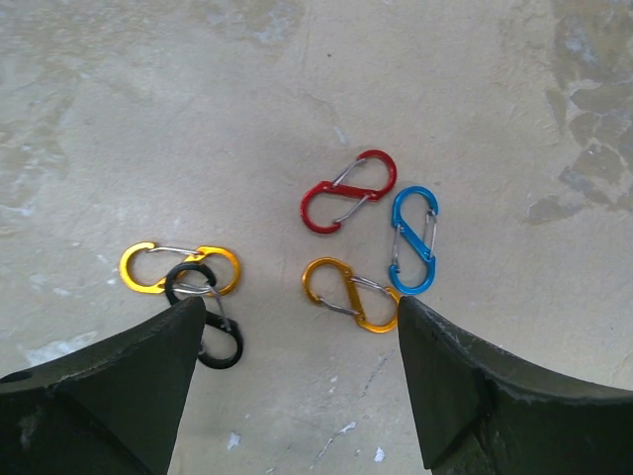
### From the camera's own point of view, is the blue clip at [425, 251] toward its right or left?
right

### If y coordinates were measured upward from the bottom edge of the photo, which of the yellow clip at [350, 279] or the red clip at [366, 195] would have the larger y?
the red clip

